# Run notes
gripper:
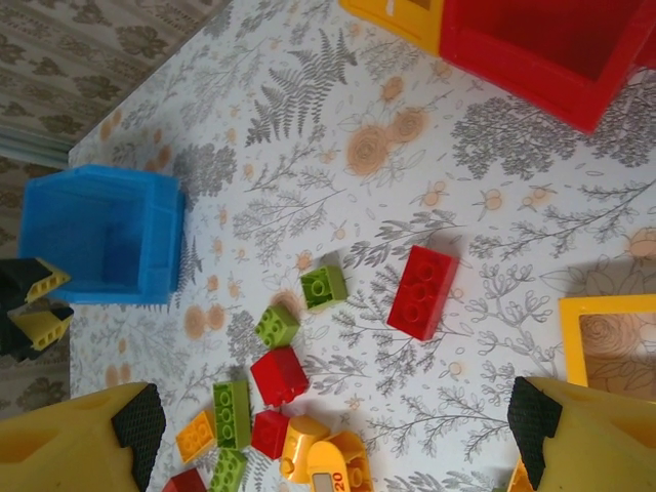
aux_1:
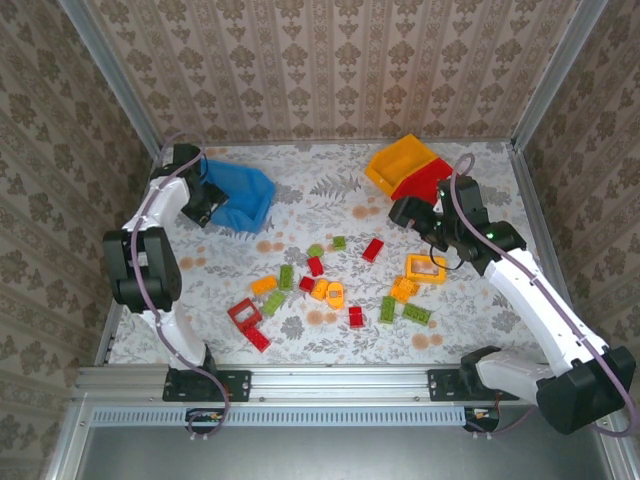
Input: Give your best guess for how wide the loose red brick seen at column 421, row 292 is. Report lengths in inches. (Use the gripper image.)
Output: 1.4in
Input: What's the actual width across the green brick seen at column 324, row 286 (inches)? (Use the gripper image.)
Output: 1.5in
